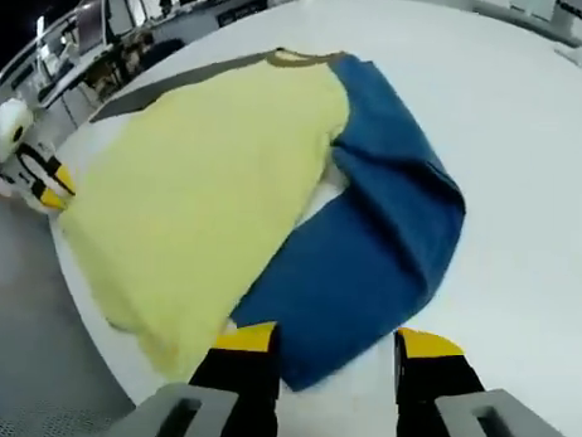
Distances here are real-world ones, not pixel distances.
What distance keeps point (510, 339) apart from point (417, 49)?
440mm

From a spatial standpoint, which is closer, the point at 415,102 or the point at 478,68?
the point at 415,102

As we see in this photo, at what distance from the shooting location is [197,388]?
2.51 inches

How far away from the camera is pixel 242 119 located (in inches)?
11.27

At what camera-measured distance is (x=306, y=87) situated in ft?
0.96

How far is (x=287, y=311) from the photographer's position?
151 millimetres

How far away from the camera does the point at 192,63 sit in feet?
1.64

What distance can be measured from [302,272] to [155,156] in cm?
23.4

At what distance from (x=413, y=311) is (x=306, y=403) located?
8.0 centimetres

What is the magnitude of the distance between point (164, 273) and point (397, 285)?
16.3cm

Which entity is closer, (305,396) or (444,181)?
(305,396)

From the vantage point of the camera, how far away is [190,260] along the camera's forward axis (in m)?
0.19

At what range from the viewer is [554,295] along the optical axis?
106mm

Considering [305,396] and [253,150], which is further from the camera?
[253,150]

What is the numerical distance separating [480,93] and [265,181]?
286 millimetres

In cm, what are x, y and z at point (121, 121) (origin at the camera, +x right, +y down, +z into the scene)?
(-32.6, -17.3, 40.3)

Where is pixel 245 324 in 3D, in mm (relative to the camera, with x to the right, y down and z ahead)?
(-29, 63, 151)

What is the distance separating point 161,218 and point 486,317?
0.845 ft

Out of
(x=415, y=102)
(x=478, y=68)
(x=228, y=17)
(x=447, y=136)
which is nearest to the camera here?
(x=447, y=136)

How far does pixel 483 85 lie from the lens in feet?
0.84

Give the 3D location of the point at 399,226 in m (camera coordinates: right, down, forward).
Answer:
(0.068, 0.005, 0.157)

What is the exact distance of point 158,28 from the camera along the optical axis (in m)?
1.99

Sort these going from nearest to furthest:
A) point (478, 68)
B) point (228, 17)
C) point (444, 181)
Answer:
point (444, 181)
point (478, 68)
point (228, 17)
